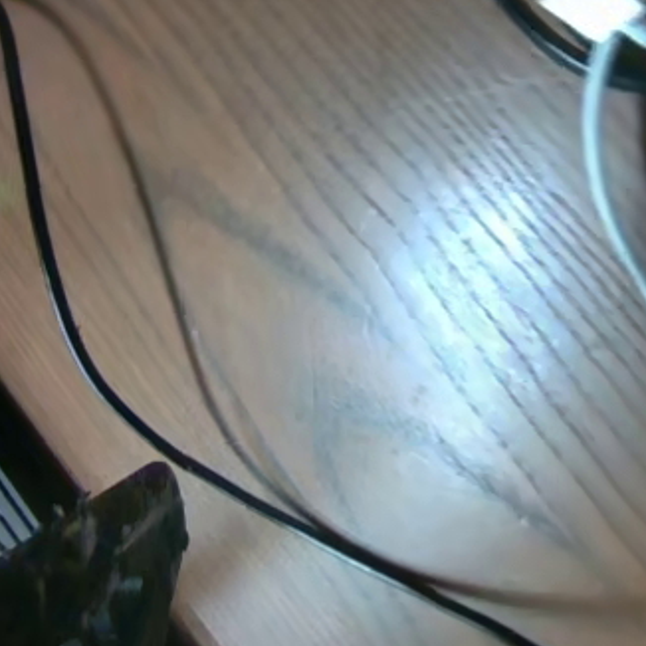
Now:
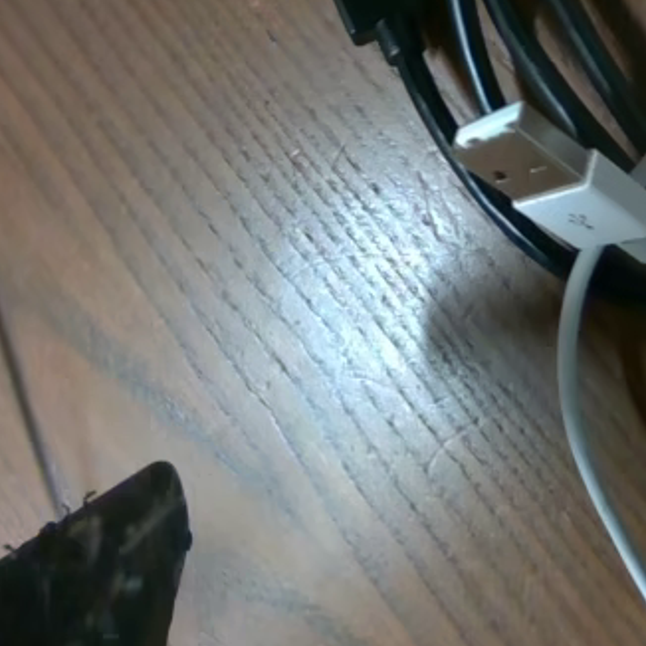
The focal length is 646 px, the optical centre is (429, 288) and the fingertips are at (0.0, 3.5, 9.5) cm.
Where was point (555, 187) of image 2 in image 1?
out of view
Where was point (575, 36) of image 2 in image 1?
out of view
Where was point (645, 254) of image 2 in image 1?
out of view
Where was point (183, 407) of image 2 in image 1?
[299, 259]
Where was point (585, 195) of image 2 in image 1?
out of view
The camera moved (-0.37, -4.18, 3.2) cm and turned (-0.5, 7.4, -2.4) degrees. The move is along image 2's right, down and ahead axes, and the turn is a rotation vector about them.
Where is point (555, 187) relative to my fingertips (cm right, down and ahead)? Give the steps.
In image 1: out of view, so can't triangulate
Estimated depth ~ 7.9 cm
Right of the camera = (x - centre x) * depth / focal length = (555 - 429) * 7.9 / 646 = 1.5 cm
Down from the camera = (y - centre y) * depth / focal length = (187 - 288) * 7.9 / 646 = -1.2 cm
Offset = (right, down, depth) - fingertips = (1.5, -1.2, 7.9) - (0.0, 3.5, 9.5) = (1.5, -4.7, -1.6) cm
If I closed now, would that point be between the fingertips? no
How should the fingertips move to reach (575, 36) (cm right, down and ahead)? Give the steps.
In image 1: out of view, so can't triangulate
Estimated depth ~ 9.8 cm
Right of the camera = (x - centre x) * depth / focal length = (575 - 429) * 9.8 / 646 = 2.2 cm
Down from the camera = (y - centre y) * depth / focal length = (36 - 288) * 9.8 / 646 = -3.8 cm
Offset = (right, down, depth) - fingertips = (2.2, -3.8, 9.8) - (0.0, 3.5, 9.5) = (2.2, -7.3, 0.3) cm
If I closed now, would that point be between the fingertips? no
